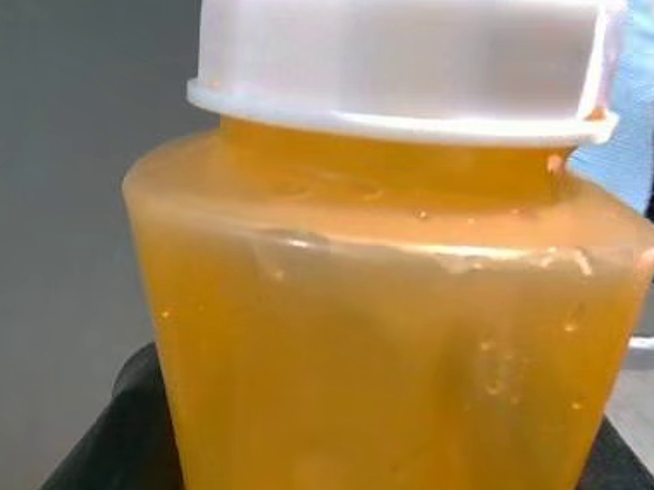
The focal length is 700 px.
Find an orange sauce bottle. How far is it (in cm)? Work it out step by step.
Position in the image: (388, 434)
Endpoints: (159, 349), (625, 349)
Span in the image = 625 - 159 = 466 px
True span: about 4.0 cm
Distance = focal length * true span / span in the image = 700 * 4.0 / 466 = 6.0 cm
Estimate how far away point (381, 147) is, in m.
0.058
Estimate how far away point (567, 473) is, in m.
0.059
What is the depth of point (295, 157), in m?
0.060
